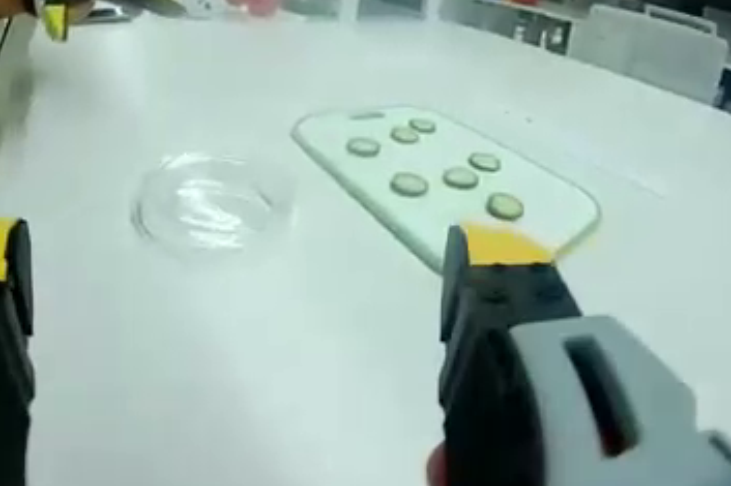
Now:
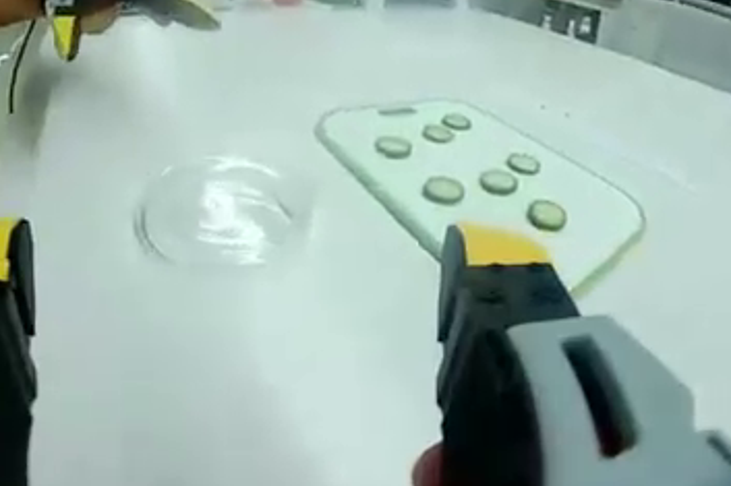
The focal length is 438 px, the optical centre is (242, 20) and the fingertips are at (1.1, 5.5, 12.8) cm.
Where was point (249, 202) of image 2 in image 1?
[235, 196]
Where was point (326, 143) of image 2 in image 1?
[301, 144]
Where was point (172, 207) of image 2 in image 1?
[166, 200]
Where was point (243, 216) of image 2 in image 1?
[229, 208]
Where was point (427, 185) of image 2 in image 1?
[394, 180]
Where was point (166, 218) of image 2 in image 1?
[160, 209]
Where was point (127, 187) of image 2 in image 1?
[120, 181]
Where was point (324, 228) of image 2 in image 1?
[302, 221]
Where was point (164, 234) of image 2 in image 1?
[158, 224]
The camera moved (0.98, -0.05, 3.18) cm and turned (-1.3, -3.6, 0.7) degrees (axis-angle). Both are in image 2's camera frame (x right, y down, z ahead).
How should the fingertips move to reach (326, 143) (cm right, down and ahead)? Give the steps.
Match in image 1: (301, 144)
Lens distortion: small
Without the rotation = (301, 144) rotated by (1.3, 3.6, -0.7) degrees = (330, 134)
Disparity in y = 134 − 143 = -9 px, too small to triangulate
Depth ≈ 36.7 cm
Right of the camera ≈ 7.3 cm
Down from the camera ≈ 10.8 cm
Offset = (right, down, depth) − fingertips = (7.3, 10.8, 36.7) − (1.1, 5.5, 12.8) = (6.2, 5.3, 23.9) cm
Would closing now pinch that exact spot? no
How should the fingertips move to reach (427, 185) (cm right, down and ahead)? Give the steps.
Match in image 1: (394, 180)
Lens distortion: too large to triangulate
Depth ≈ 28.5 cm
Right of the camera ≈ 13.6 cm
Down from the camera ≈ 12.1 cm
Offset = (right, down, depth) − fingertips = (13.6, 12.1, 28.5) − (1.1, 5.5, 12.8) = (12.5, 6.6, 15.7) cm
Would closing now pinch that exact spot? no
